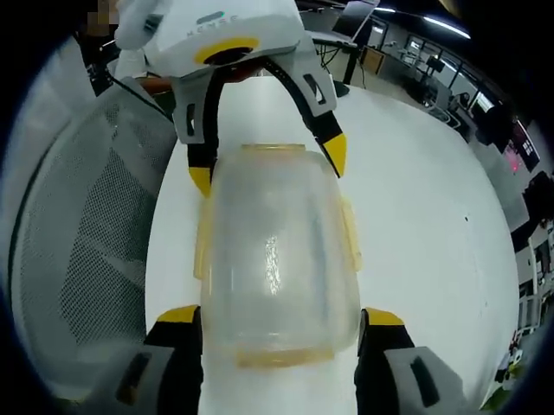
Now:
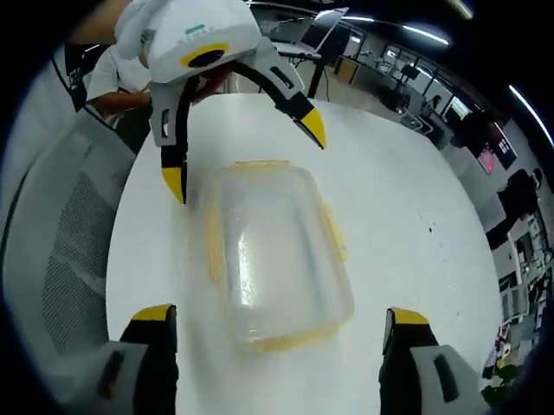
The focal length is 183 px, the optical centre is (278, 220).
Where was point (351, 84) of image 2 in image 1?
[378, 74]
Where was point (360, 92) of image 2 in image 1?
[387, 82]
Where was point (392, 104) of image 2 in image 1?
[419, 96]
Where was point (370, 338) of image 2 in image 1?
[416, 317]
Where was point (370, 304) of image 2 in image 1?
[418, 283]
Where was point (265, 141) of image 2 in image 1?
hidden
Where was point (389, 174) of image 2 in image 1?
[428, 162]
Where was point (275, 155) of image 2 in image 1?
hidden
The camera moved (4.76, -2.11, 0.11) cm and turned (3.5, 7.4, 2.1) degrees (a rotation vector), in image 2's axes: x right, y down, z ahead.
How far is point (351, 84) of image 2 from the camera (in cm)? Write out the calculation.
Same point in image 1: (378, 74)
Lens distortion: too large to triangulate
Estimated depth ≈ 298.3 cm
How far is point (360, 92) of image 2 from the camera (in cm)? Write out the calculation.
Same point in image 1: (387, 82)
Lens distortion: too large to triangulate
Estimated depth ≈ 283.9 cm
